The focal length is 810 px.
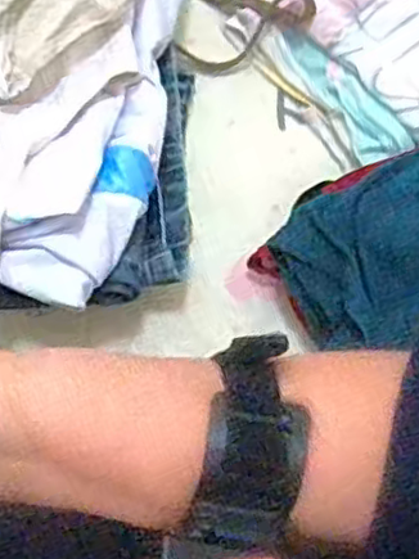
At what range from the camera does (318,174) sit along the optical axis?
57.8cm

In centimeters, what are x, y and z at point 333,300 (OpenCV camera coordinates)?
(7.5, 1.3, 49.1)

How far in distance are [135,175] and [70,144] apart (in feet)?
0.14

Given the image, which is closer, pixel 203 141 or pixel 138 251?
pixel 138 251

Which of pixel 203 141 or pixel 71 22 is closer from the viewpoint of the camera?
pixel 71 22

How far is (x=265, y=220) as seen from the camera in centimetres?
57.5

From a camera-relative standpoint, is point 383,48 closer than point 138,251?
No

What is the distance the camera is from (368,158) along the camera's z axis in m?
0.56

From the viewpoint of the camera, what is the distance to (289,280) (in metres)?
0.51

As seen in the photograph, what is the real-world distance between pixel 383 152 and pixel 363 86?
47mm

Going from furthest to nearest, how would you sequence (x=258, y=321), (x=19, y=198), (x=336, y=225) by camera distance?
(x=258, y=321) > (x=336, y=225) > (x=19, y=198)

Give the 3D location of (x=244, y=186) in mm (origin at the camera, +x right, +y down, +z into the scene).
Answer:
(25, -64, 582)

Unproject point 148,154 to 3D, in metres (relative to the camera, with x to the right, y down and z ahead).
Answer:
(-0.036, -0.072, 0.484)

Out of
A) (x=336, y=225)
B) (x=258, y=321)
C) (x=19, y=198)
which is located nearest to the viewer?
(x=19, y=198)

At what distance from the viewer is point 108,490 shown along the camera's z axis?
0.29 metres

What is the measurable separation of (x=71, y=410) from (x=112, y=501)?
0.129 feet

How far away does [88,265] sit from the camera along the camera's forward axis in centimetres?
45.6

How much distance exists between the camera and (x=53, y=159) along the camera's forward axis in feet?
1.52

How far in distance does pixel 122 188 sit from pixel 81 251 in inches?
1.74

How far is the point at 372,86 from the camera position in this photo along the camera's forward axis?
1.865 ft

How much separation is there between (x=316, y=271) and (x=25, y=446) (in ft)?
0.87

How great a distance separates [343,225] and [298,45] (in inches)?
6.20

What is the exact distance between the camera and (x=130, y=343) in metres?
0.54
